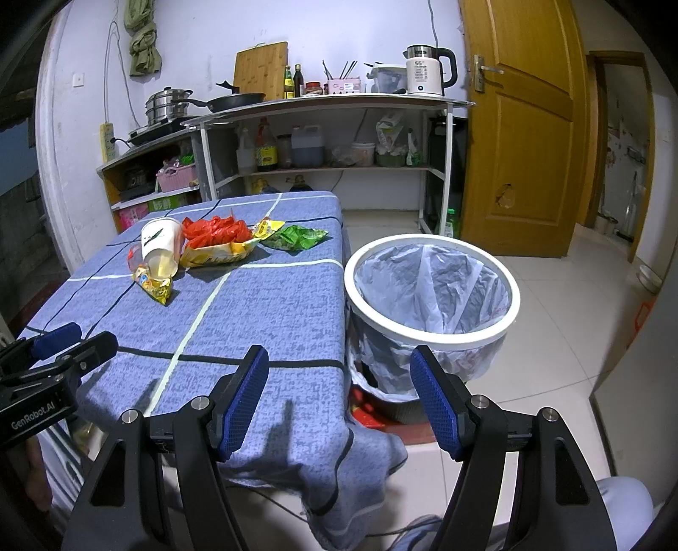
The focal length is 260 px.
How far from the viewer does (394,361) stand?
0.28 meters

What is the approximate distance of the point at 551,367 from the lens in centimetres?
59.5

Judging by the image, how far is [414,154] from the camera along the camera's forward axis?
1104mm

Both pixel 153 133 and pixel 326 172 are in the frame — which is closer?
pixel 153 133

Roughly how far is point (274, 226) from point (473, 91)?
1.02 metres

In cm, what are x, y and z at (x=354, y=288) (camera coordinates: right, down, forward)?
(1.9, 0.4, 30.8)

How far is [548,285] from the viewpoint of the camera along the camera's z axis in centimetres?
93.8

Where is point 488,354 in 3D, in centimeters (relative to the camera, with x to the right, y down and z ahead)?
(18.3, 8.4, 27.0)

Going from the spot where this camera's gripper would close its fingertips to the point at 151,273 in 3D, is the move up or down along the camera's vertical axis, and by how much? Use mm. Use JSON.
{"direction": "up", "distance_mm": 52}

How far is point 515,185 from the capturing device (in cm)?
94.6

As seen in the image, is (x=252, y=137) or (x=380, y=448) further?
(x=252, y=137)

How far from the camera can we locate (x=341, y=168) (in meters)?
1.14

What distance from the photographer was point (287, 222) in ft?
1.46

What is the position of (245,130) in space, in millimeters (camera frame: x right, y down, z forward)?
(-459, -768, 1079)

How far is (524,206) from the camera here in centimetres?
99.5

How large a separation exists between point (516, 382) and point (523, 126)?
3.474ft

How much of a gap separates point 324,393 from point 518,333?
0.85m

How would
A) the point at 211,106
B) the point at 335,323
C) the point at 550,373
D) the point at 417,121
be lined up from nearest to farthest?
the point at 335,323
the point at 550,373
the point at 211,106
the point at 417,121

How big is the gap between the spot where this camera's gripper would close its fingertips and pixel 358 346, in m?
0.20

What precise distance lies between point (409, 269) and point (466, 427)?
38.4cm

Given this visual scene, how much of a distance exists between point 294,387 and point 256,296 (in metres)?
0.13

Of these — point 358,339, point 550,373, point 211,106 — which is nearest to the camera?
point 358,339

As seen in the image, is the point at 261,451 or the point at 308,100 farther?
the point at 308,100

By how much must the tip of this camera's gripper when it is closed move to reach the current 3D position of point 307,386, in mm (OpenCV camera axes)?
(-23, 37, 48)

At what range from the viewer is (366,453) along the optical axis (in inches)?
6.47

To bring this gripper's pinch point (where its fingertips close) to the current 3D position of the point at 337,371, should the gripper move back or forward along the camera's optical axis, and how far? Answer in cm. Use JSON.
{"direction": "forward", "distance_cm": 6.1}

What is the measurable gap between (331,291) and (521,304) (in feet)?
3.08
